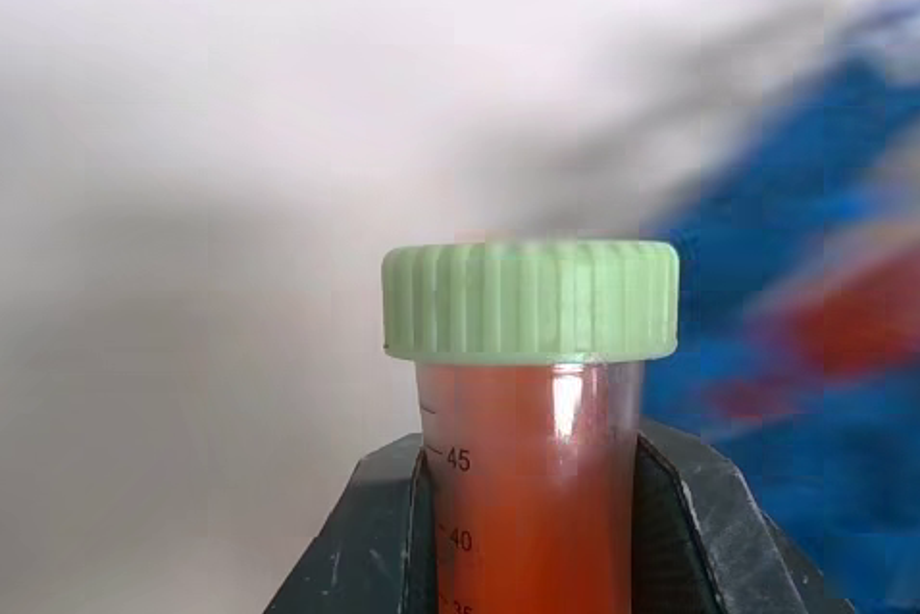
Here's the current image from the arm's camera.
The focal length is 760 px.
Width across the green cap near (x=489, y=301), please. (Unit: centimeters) From the image, the width of the green cap near (x=489, y=301) is estimated at 1.2 centimeters.
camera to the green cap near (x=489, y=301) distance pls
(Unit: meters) The green cap near (x=489, y=301) has a depth from the camera of 0.075 meters.
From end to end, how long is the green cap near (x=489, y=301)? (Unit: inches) In real life, the green cap near (x=489, y=301) is about 1.3 inches long.
